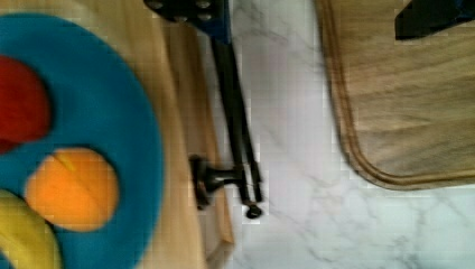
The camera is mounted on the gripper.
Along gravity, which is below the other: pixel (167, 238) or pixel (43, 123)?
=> pixel (167, 238)
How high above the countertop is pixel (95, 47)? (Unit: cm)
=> 15.3 centimeters
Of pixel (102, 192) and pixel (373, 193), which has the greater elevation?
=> pixel (102, 192)
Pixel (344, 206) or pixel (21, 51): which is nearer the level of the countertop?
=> pixel (344, 206)
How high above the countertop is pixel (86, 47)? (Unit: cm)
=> 15.2 centimeters
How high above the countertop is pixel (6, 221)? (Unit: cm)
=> 16.9 centimeters
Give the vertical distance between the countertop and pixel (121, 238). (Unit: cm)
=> 14.6 centimeters
